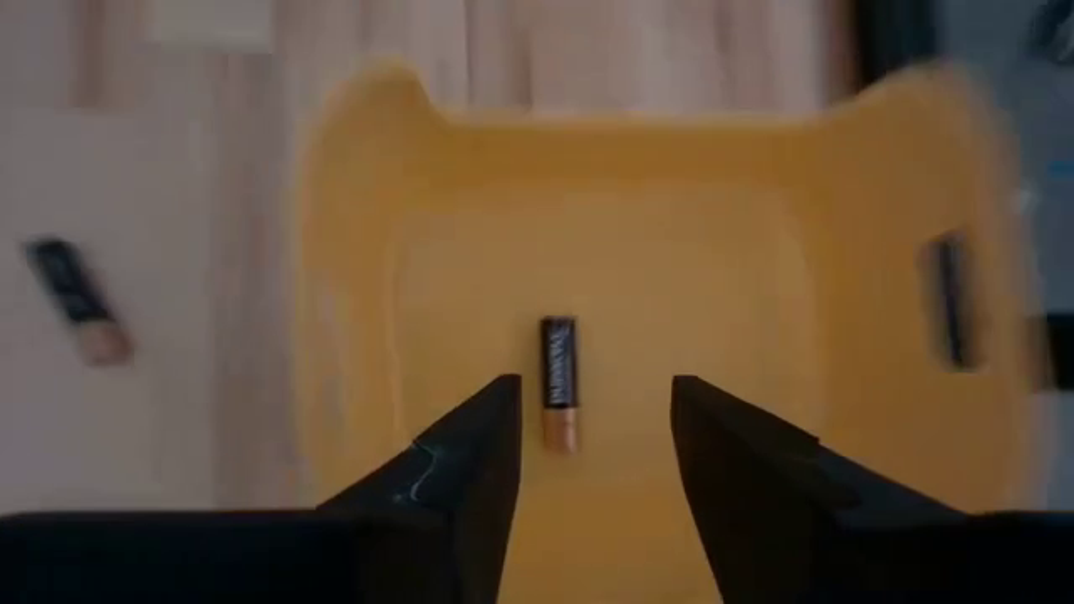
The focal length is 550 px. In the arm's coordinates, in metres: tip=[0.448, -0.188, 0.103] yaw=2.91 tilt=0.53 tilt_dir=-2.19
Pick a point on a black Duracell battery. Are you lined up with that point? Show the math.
Black Duracell battery: at (557, 326)
Going straight down, the gripper lands at: (511, 387)
Gap right in the image ≈ 0.017 m
Gap up in the image ≈ 0.023 m
Image right, in the arm's axes = (cos(yaw), sin(yaw)) = (cos(2.91), sin(2.91)) = (-0.973, 0.230)
Image up, in the arm's axes = (-sin(yaw), cos(yaw)) = (-0.230, -0.973)
Move = gap right × image right + gap up × image up = 0.017 × (-0.973, 0.230) + 0.023 × (-0.230, -0.973) = (-0.022, -0.018) m
Goal = tip + move = (0.448, -0.188) + (-0.022, -0.018) = (0.426, -0.206) m
Distance to move = √((-0.022)² + (-0.018)²) = 0.028 m
Lined up (within 0.02 m)? 0.028 ≥ 0.02, so no
